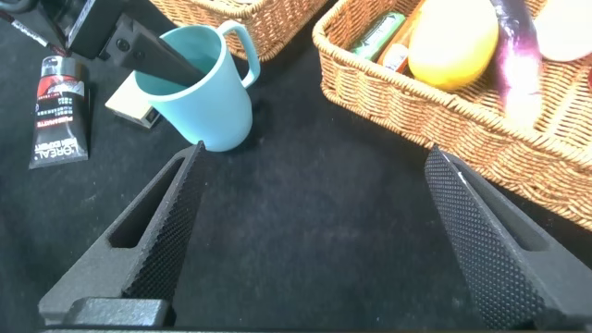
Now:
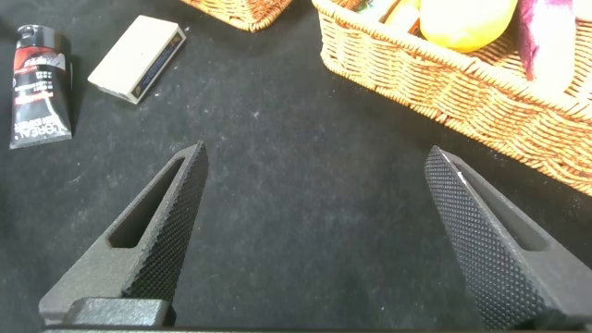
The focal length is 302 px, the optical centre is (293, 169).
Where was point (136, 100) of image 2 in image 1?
[149, 124]
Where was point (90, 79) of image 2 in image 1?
[107, 104]
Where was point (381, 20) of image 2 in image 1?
[374, 58]
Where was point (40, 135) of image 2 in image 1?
[58, 156]
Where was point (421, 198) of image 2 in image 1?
[412, 217]
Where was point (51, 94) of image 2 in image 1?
[70, 119]
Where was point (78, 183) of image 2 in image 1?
[93, 201]
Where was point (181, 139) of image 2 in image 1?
hidden
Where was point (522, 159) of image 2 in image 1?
[501, 183]
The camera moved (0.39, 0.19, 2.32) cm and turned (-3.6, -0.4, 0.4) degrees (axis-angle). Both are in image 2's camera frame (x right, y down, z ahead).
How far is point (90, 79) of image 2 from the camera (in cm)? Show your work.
Match in image 1: (107, 104)
Lens distortion: small
Without the rotation = (107, 104) rotated by (3.6, 0.4, -0.4) degrees = (107, 85)
Shift in x = 107 - 90 = 17 px
Pixels from centre = 107 - 293 = -186 px
Depth = (focal length × move right - pixels from centre × move ahead) / shift = (302 × 0.39 - (-186) × 2.32) / 17 = (117.78 - (-431.52)) / 17 = 549.3 / 17 = 32.3 cm
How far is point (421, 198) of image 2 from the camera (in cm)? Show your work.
Match in image 1: (412, 217)
Lens distortion: small
Without the rotation = (412, 217) rotated by (3.6, 0.4, -0.4) degrees = (414, 197)
Shift in x = 414 - 421 = -7 px, too small to triangulate
Depth by eye ≈ 21.6 cm
